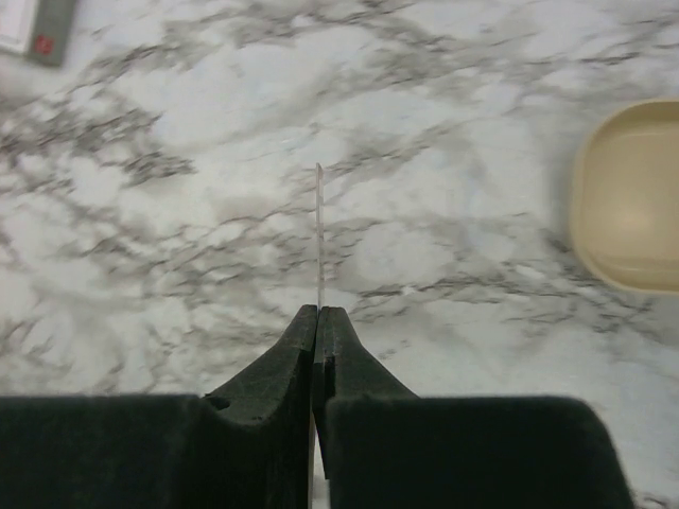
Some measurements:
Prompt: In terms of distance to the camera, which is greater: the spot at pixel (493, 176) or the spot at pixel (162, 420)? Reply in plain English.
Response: The spot at pixel (493, 176) is further away.

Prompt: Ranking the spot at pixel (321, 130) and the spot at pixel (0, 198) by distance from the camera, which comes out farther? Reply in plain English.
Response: That's the spot at pixel (0, 198).

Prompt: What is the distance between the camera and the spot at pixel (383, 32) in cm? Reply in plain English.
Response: Roughly 31.6 cm from the viewpoint.

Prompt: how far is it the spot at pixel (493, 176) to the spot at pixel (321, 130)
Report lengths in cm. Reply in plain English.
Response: ~12.4 cm

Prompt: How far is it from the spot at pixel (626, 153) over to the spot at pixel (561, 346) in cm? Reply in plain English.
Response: About 12.5 cm, straight-line.

